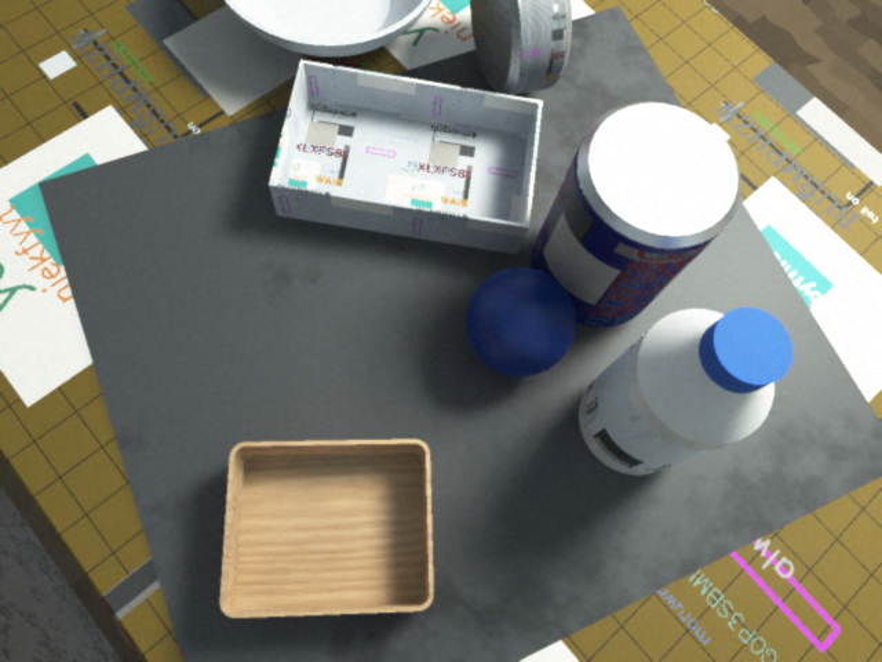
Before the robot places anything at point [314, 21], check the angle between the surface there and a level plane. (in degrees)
0°
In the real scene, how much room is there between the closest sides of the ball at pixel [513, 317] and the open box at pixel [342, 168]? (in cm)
2.4 centimeters
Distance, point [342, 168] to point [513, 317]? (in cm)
15.1 centimeters
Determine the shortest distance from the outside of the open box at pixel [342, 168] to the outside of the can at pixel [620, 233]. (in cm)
0.7 centimeters
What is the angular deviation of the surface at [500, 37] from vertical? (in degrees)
0°
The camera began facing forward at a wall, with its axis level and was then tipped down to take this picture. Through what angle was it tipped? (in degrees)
70°
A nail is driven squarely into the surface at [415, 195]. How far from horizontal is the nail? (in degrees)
90°
